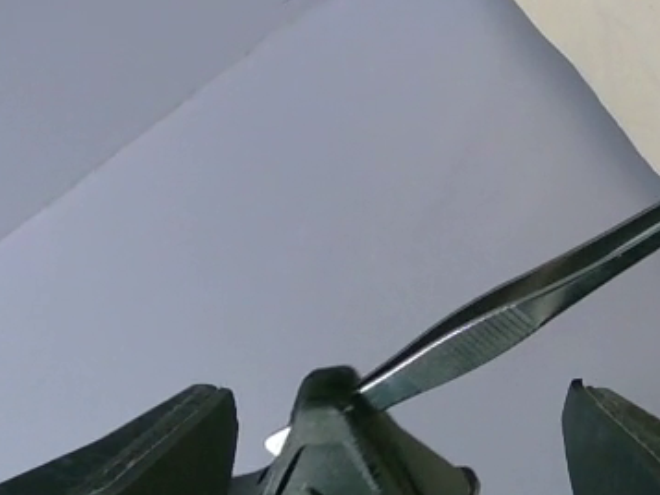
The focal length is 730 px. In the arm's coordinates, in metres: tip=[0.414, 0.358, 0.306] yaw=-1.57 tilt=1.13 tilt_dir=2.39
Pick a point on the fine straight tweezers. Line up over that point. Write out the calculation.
Fine straight tweezers: pixel (501, 318)
Where the gripper would land: (445, 353)
Offset right in the picture ≈ 0.000 m
Offset up in the picture ≈ 0.008 m
Picture right, in the arm's axes = (cos(yaw), sin(yaw)) = (cos(-1.57), sin(-1.57)) = (0.001, -1.000)
Picture up, in the arm's axes = (-sin(yaw), cos(yaw)) = (1.000, 0.001)
Move = offset right × picture right + offset up × picture up = 0.000 × (0.001, -1.000) + 0.008 × (1.000, 0.001) = (0.008, 0.000) m
Target = tip + move = (0.414, 0.358) + (0.008, 0.000) = (0.422, 0.358) m
Distance to move = √(0.008² + 0.000²) = 0.008 m
Lined up before the move (within 0.02 m)? 0.008 < 0.02, so yes
